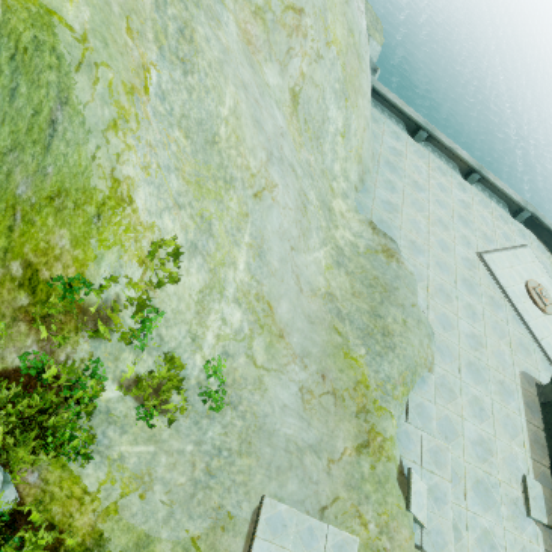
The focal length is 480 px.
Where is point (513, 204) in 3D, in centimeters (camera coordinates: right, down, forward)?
(1286, -375, 2640)

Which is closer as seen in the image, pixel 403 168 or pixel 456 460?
pixel 456 460

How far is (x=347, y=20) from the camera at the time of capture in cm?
1848

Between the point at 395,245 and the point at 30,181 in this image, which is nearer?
the point at 30,181

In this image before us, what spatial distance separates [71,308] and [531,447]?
15.5 m

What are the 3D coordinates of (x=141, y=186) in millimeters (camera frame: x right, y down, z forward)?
(-2353, -1523, 8690)

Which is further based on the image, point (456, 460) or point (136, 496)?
point (456, 460)

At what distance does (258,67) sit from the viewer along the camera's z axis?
13.8m

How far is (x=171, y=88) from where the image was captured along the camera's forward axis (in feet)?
31.1

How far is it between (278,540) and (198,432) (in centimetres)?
257

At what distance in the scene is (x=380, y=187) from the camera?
67.1 ft

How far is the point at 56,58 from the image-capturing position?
22.9 ft

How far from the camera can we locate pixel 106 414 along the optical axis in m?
8.38

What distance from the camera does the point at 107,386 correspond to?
863 centimetres

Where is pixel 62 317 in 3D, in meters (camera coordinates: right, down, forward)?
(-3.60, 0.74, 8.18)

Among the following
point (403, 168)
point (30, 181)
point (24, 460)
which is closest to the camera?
point (24, 460)

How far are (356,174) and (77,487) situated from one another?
15320 mm

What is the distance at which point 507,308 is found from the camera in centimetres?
2058

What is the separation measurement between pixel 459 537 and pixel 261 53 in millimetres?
14286

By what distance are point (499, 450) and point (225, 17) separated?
1476cm

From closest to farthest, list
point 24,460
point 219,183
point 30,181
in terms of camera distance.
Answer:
point 24,460
point 30,181
point 219,183

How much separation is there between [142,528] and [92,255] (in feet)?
15.3

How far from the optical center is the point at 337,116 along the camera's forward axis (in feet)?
58.7
